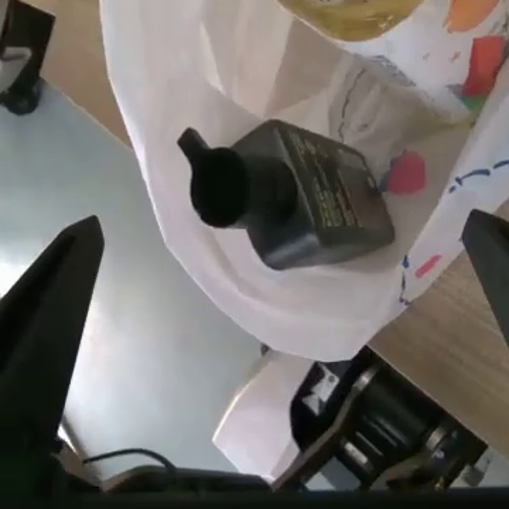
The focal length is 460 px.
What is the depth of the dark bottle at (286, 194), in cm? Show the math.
Real size: about 6.6 cm
Endpoints: (276, 119), (296, 267)
Size in the image = sqrt((296 - 276)^2 + (267 - 119)^2) = 149 px
Depth = focal length * real size / size in the image = 460 * 6.6 / 149 = 20.4 cm
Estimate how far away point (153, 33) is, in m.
0.180
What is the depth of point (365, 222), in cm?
23.1
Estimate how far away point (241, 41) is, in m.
0.287
